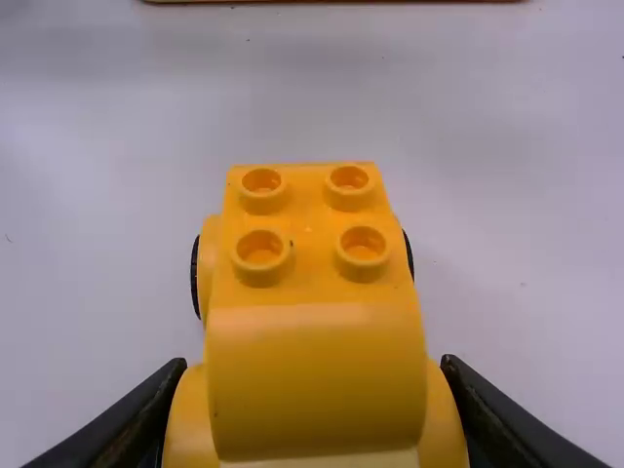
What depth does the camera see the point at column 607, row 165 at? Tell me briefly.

It's roughly 18.1cm from the lens.

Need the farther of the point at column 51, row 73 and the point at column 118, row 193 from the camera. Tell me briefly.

The point at column 51, row 73 sits farther back.

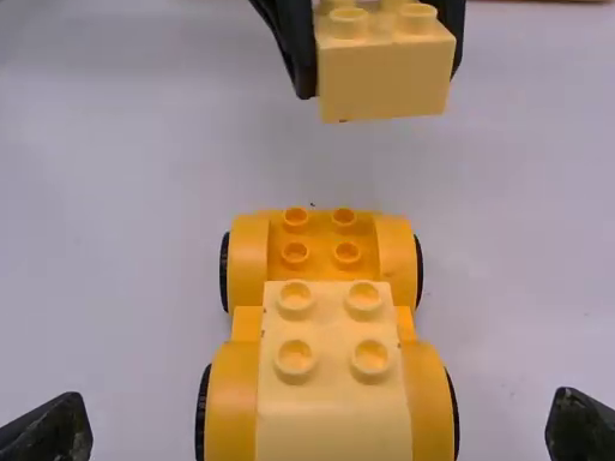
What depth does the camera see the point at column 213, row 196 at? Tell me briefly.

It's roughly 20.1cm from the lens.

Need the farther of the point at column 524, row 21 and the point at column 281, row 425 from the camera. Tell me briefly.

The point at column 524, row 21 sits farther back.

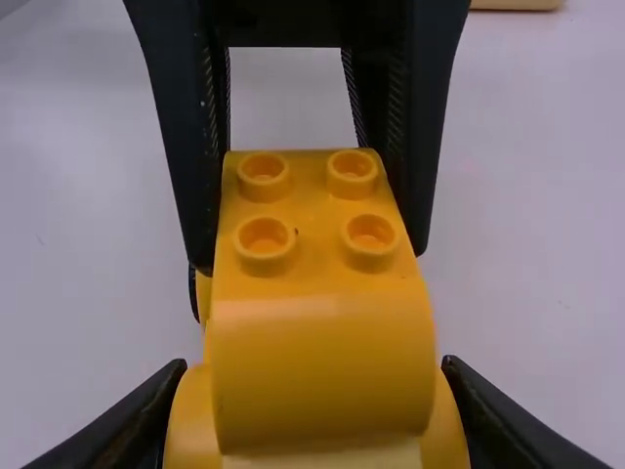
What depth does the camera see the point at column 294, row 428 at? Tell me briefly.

It's roughly 6.0cm from the lens.

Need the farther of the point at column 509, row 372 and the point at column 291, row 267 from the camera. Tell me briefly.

The point at column 509, row 372 sits farther back.

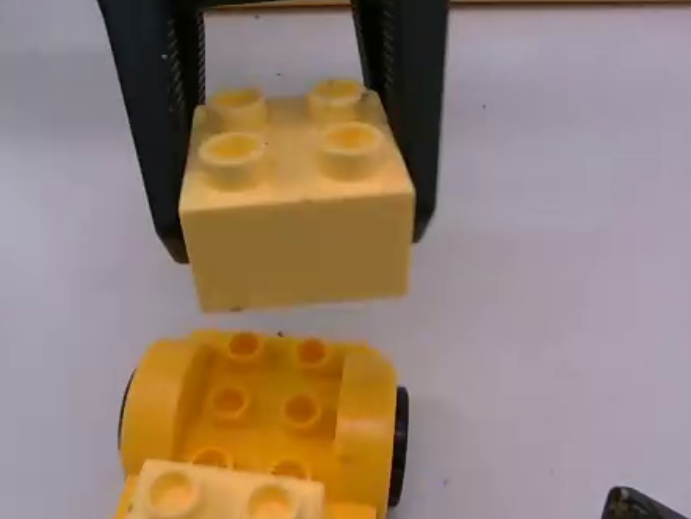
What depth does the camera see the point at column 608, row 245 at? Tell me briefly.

It's roughly 21.1cm from the lens.

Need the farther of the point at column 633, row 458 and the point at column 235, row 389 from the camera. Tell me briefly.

The point at column 633, row 458 sits farther back.

